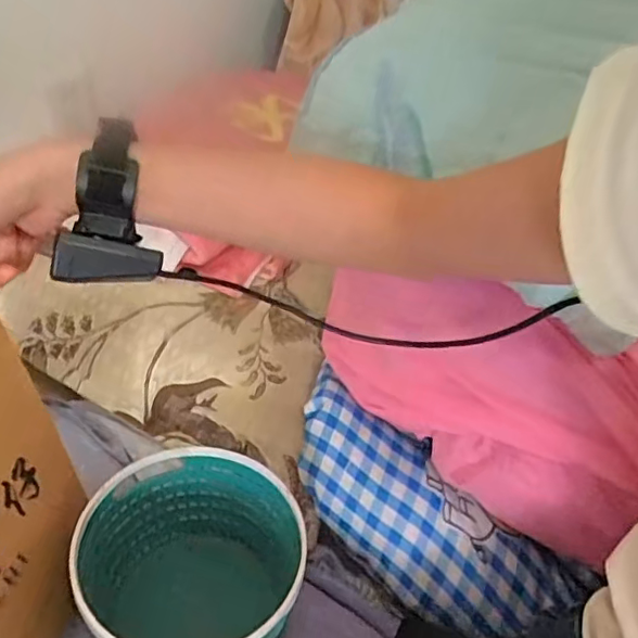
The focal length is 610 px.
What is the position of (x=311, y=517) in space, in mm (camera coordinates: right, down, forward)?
(-8, 193, 589)

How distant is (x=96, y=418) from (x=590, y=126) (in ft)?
1.957

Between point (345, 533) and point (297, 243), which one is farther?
point (345, 533)

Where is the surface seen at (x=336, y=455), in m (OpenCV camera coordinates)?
(0.016, 0.128, 0.569)

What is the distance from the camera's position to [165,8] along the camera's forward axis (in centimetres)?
109.4

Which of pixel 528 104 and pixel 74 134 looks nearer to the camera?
pixel 528 104

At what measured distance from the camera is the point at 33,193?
0.379 metres

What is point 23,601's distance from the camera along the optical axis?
0.428 metres

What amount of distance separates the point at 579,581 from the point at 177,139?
0.792 m

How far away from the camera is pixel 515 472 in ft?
1.603

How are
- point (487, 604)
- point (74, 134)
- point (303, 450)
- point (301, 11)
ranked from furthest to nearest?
1. point (301, 11)
2. point (74, 134)
3. point (303, 450)
4. point (487, 604)

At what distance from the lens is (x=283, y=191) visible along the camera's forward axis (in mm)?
377

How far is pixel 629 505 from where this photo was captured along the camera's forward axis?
452 millimetres

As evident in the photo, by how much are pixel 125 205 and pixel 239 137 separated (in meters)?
0.548

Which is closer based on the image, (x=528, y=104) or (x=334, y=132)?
(x=528, y=104)

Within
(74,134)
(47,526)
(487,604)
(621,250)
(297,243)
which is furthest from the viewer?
(74,134)

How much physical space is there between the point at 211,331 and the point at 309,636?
31.8cm

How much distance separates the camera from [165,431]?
0.618 m

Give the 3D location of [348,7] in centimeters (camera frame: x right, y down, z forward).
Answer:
(4.8, -52.5, 104.9)

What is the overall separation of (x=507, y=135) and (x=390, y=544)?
0.352 m

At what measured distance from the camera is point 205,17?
112.3 cm

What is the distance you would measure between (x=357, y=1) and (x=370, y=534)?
87.5 cm

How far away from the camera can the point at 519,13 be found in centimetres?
43.8
